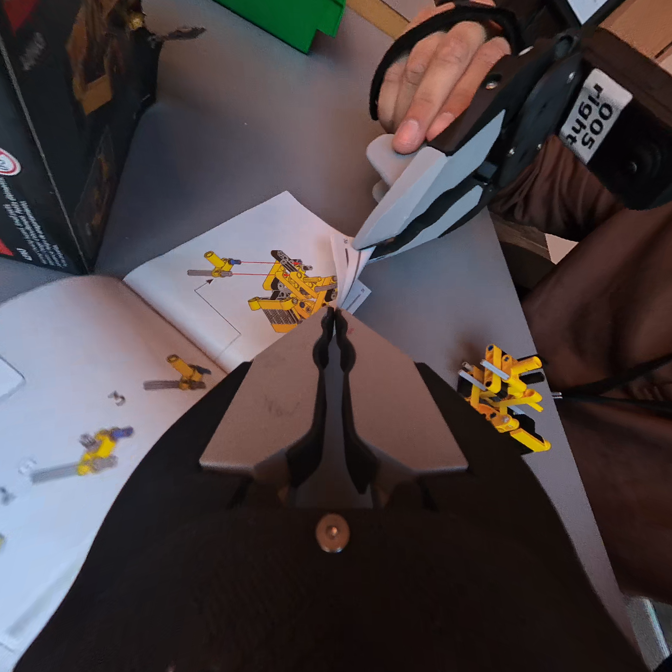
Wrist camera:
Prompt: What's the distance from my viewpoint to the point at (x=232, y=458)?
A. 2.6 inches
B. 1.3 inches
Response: A. 2.6 inches

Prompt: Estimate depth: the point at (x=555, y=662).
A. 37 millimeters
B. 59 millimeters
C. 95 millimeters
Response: A. 37 millimeters

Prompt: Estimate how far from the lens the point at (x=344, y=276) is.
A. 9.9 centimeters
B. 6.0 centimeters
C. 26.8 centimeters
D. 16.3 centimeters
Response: D. 16.3 centimeters

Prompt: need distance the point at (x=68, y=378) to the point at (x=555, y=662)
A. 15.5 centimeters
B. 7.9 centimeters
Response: A. 15.5 centimeters

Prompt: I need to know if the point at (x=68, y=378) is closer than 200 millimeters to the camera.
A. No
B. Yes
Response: B. Yes

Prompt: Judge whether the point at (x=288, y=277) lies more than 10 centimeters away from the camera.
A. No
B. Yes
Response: B. Yes

